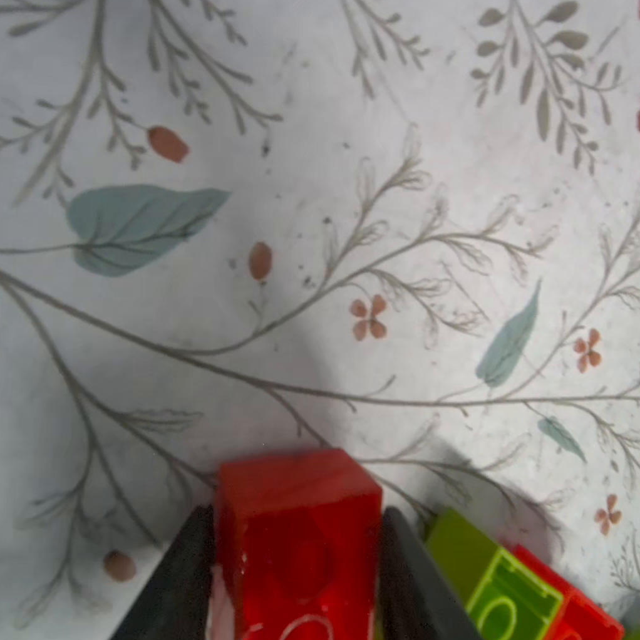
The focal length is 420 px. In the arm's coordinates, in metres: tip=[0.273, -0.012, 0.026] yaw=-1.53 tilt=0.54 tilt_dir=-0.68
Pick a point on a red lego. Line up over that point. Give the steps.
Red lego: at (583, 638)
Spot straight below the gripper: (292, 530)
Error right in the picture ≈ 0.090 m
Error up in the picture ≈ -0.049 m
Picture right, in the arm's axes = (cos(yaw), sin(yaw)) = (cos(-1.53), sin(-1.53)) = (0.041, -0.999)
Picture up, in the arm's axes = (-sin(yaw), cos(yaw)) = (0.999, 0.041)
Move = error right × picture right + error up × picture up = 0.090 × (0.041, -0.999) + (-0.049) × (0.999, 0.041) = (-0.045, -0.092) m
New position = tip + move = (0.273, -0.012) + (-0.045, -0.092) = (0.228, -0.104) m
Distance to move = √((-0.045)² + (-0.092)²) = 0.102 m
Lined up before the move (within 0.02 m)? 0.102 ≥ 0.02, so no
